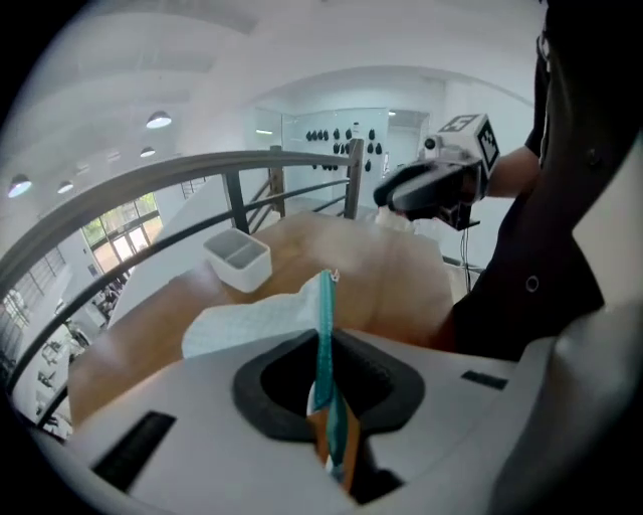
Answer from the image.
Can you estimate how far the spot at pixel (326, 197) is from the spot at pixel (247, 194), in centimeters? 251.8 centimeters
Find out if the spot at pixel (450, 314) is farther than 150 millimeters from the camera Yes
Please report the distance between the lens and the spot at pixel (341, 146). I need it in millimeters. 3258 millimeters
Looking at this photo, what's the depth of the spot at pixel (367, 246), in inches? 17.7 inches
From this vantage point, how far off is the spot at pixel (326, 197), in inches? 166.2 inches
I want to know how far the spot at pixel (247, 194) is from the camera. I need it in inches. 85.8 inches
